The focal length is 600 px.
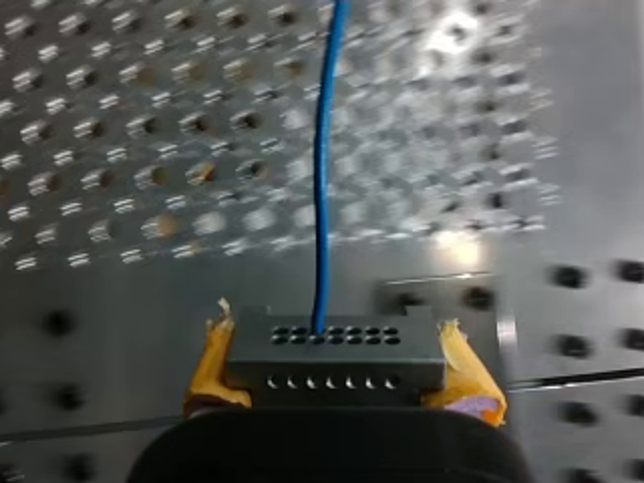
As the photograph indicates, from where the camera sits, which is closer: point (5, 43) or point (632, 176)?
point (5, 43)

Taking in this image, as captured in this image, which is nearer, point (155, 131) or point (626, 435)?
point (155, 131)

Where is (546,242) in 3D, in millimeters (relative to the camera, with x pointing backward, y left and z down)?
(-258, -96, 0)

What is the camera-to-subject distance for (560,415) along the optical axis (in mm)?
260

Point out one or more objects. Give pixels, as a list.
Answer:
- connector (331, 349)

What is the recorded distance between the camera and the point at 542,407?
0.850ft

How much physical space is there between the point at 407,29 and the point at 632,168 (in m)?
0.114

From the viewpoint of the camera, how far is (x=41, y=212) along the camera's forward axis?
0.779ft

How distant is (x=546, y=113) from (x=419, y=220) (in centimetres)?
7.0

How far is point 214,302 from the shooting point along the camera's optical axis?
0.245 meters

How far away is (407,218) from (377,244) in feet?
0.055

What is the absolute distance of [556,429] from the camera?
0.260 m

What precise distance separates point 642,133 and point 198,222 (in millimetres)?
192

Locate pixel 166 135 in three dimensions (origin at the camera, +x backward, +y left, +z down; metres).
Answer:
(-0.241, 0.062, -0.042)

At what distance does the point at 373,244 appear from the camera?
251 millimetres

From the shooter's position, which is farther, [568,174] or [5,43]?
[568,174]

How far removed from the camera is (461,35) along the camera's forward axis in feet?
0.827

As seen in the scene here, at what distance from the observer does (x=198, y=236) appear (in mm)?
244
